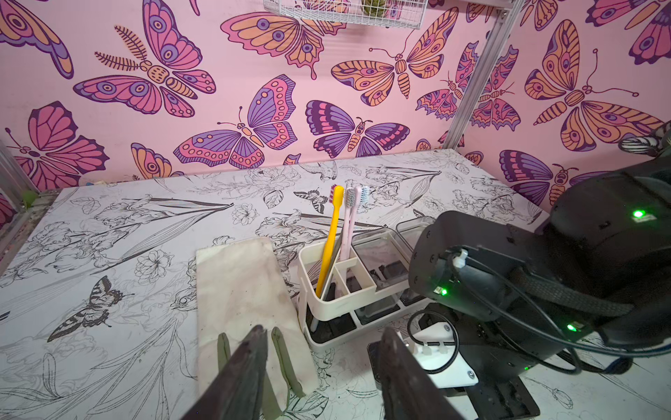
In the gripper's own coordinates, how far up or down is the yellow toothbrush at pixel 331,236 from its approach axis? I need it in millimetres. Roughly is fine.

79 mm down

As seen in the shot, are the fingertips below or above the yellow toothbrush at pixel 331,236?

below

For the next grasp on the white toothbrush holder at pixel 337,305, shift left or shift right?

right

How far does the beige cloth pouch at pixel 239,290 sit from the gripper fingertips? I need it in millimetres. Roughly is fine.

303 mm

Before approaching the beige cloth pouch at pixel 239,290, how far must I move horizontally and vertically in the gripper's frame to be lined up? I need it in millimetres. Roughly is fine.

130 mm to the left; 182 mm down

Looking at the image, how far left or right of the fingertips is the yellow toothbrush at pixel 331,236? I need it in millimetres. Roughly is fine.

9 mm to the right

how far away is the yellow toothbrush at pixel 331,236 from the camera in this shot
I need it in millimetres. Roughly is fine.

300 mm

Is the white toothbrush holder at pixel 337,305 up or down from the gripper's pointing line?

down

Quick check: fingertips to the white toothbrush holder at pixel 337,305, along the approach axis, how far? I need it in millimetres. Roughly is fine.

118 mm

